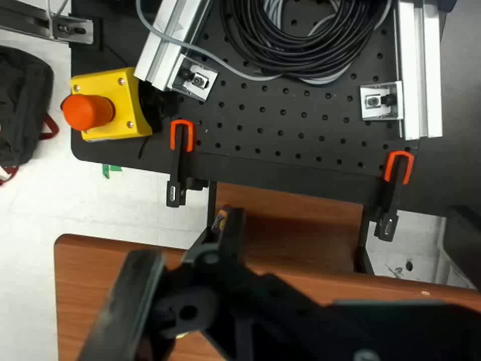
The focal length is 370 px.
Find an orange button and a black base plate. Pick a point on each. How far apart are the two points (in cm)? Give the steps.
Orange button: pixel (108, 107), depth: about 42.2 cm
Black base plate: pixel (281, 115), depth: about 44.1 cm
Gap across the image: about 19.9 cm
Depth gap = 44.1 - 42.2 = 1.9 cm
Distance = sqrt(gap across the image^2 + depth gap^2) = sqrt(19.9^2 + 1.9^2) = 20.0 cm
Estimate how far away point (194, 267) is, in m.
0.111
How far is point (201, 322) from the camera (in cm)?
11.4
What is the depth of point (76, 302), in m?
0.522
